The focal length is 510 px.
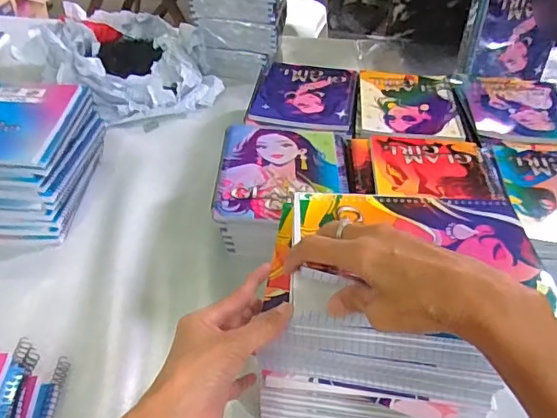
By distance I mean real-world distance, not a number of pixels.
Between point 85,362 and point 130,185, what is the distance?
29.5 cm

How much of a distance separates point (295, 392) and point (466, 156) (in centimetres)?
41.3

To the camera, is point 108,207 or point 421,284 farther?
point 108,207

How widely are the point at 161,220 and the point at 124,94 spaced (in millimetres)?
305

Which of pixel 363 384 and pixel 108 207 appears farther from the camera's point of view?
pixel 108 207

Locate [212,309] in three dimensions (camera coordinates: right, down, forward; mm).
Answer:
(-50, 76, 386)

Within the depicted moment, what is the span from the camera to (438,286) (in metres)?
0.29

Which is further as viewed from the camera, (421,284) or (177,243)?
(177,243)

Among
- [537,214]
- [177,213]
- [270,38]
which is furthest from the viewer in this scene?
[270,38]

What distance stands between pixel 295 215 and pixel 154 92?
1.734 feet

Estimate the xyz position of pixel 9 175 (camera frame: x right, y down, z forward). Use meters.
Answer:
(-0.324, -0.040, 0.618)

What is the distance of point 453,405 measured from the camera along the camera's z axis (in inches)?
16.84

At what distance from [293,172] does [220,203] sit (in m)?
0.11

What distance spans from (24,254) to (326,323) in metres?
0.43

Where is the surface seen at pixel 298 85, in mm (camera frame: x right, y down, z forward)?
(33, -202, 849)

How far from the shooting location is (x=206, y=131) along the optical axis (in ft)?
2.88

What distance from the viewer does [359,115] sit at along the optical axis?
2.546ft

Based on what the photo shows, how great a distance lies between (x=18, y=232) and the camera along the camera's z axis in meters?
0.64

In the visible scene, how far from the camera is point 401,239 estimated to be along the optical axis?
319 millimetres

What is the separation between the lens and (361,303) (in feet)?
1.11

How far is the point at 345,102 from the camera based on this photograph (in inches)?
31.62

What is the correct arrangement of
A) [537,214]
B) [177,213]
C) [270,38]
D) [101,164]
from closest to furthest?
[537,214], [177,213], [101,164], [270,38]

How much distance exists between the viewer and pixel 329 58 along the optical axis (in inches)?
50.77
